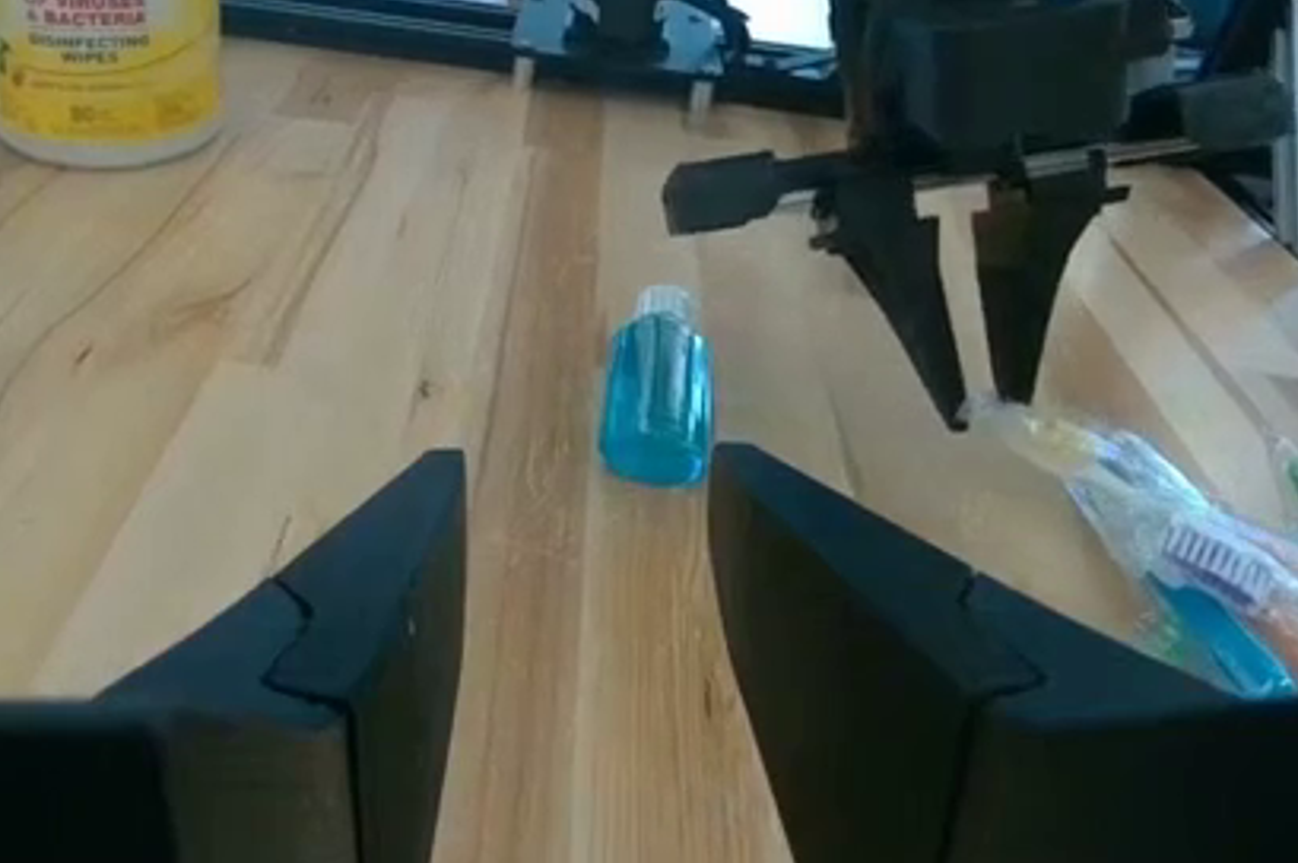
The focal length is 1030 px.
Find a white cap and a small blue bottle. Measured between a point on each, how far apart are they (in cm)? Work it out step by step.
White cap: pixel (664, 299), depth ≈ 38.8 cm
Small blue bottle: pixel (658, 426), depth ≈ 32.5 cm
Difference in the image plane ≈ 4.2 cm
Depth difference = 38.8 - 32.5 = 6.3 cm
Straight-line distance = √(difference in the image plane² + depth difference²) = √(4.2² + 6.3²) = 7.6 cm
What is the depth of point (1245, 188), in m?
0.583
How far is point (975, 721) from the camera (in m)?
0.058
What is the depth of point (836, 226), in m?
0.326
